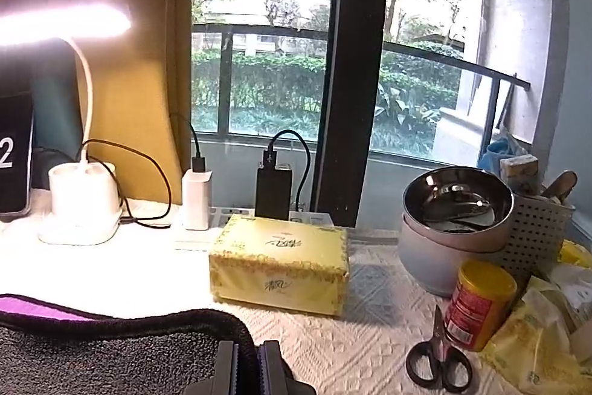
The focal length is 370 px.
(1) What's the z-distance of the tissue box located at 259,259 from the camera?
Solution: around 312 mm
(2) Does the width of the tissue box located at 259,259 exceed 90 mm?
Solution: yep
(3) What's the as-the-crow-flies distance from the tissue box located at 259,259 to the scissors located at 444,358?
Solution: around 179 mm
